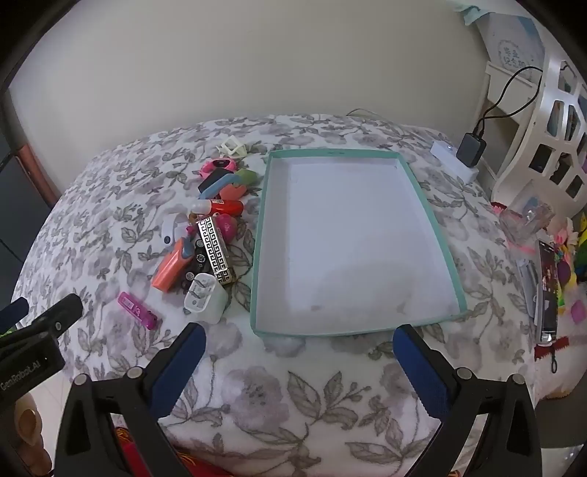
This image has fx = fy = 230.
**Are the camera and the spot at (290,277) separated by more than 10 cm?**
yes

**Give me the depth of the spot at (235,448). Tell me briefly.**
Close to 15.4 cm.

**Not the pixel distance, the real one: how far is the spot at (178,239) from the spot at (485,269)? Tell me briefly.**
Close to 42.2 cm.

